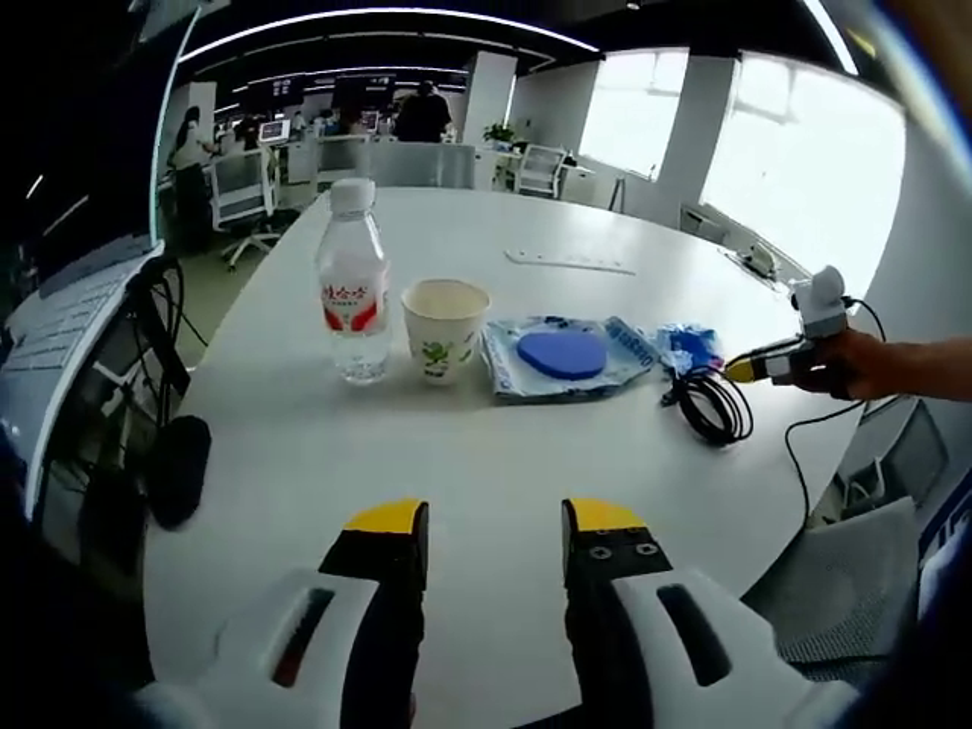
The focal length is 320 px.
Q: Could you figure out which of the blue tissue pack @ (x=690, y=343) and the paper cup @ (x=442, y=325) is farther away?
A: The blue tissue pack
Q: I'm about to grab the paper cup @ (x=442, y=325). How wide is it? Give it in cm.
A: Roughly 6.0 cm
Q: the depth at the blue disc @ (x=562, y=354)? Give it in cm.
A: Roughly 34.2 cm
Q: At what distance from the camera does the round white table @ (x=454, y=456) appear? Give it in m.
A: Roughly 0.240 m
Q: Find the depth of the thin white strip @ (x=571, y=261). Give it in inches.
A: Roughly 23.4 in
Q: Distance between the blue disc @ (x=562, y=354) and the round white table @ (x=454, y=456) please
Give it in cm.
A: Roughly 16.6 cm
